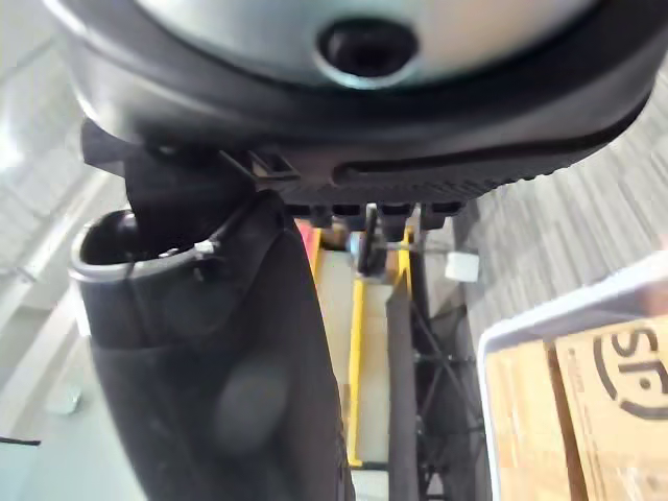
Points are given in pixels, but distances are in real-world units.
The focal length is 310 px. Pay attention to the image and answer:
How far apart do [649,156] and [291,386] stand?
113.3 centimetres

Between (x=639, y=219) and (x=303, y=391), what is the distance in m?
1.096

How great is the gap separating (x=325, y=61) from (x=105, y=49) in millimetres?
30

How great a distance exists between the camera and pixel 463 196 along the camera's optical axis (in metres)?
0.080

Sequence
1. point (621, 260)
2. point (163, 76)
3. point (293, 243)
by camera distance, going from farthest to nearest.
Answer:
point (621, 260) > point (293, 243) > point (163, 76)

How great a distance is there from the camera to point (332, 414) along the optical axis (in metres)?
0.075

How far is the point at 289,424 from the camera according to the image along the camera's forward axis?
0.202ft

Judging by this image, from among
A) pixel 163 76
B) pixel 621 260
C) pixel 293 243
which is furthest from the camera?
pixel 621 260

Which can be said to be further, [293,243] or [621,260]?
[621,260]

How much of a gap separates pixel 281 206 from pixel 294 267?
0.014m

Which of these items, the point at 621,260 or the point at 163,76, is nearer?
the point at 163,76

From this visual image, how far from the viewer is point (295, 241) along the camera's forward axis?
0.066 m

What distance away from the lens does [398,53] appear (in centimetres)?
4.4

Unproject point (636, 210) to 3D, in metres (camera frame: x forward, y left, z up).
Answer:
(0.829, -0.781, 0.121)

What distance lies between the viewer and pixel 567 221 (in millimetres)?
1053

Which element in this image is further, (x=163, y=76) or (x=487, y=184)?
(x=487, y=184)

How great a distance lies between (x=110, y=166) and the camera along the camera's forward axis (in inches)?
2.49

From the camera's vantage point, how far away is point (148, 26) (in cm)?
4.2

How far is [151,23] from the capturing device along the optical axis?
0.138 ft

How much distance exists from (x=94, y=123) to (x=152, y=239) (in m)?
0.026

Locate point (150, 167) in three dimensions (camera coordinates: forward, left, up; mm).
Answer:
(60, 36, 17)

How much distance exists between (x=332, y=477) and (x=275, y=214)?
0.060 meters

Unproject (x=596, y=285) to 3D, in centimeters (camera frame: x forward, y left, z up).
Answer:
(30.1, -24.4, -2.8)
